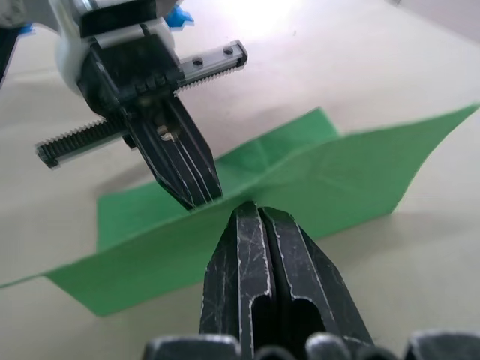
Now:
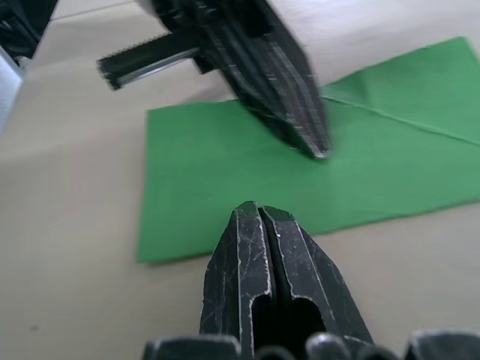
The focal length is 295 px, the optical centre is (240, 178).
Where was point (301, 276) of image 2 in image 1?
on the gripper
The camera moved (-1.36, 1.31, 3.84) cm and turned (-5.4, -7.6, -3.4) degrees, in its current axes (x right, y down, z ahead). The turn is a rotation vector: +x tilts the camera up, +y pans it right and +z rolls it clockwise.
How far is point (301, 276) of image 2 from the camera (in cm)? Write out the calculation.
In image 1: it moves with the camera, so can't triangulate
Depth by eye ≈ 6.2 cm
